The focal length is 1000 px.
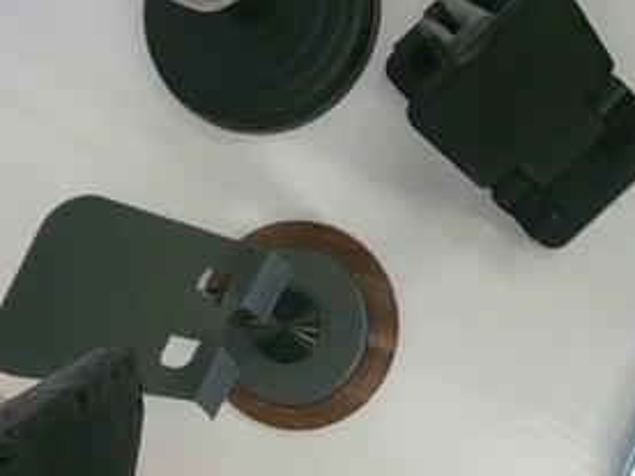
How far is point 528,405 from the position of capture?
1.375ft

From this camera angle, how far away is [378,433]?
0.440 metres

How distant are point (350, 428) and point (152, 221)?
0.149 m

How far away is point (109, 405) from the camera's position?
137 mm

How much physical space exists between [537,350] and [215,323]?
0.447 ft

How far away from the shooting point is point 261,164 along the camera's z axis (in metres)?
0.466

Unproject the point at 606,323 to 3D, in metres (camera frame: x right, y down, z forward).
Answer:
(0.122, 0.036, 0.409)

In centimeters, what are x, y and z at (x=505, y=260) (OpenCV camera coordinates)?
(8.2, 1.0, 42.5)

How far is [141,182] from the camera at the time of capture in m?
0.486

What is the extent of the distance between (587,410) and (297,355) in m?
0.128

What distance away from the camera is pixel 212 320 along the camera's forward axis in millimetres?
391

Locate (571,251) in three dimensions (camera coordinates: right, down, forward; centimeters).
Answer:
(10.9, 0.6, 41.6)

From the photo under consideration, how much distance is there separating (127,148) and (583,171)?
0.718 ft

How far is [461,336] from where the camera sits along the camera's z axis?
43.0 cm

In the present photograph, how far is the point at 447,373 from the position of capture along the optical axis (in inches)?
16.98

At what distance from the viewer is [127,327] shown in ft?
1.197
